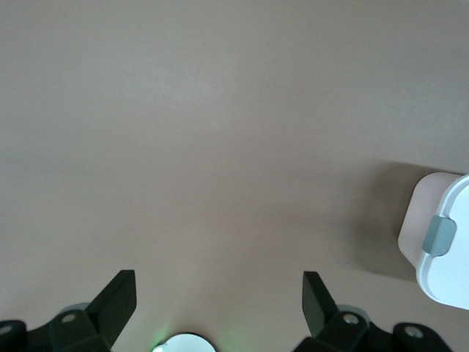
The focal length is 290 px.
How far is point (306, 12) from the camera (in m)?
0.553
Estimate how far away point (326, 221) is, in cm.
63.1
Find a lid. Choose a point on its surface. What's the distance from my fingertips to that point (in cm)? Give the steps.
Where the fingertips would meet: at (218, 286), depth: about 16.4 cm
Lid: at (443, 265), depth: about 47.2 cm
Forward = object depth - fingertip depth = 47.2 - 16.4 = 30.8 cm
Right of the fingertips: about 35.7 cm
Down from the fingertips: about 8.3 cm
Straight-line distance = sqrt(forward^2 + right^2 + down^2) = sqrt(30.8^2 + 35.7^2 + 8.3^2) = 47.9 cm
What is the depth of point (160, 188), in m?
0.645
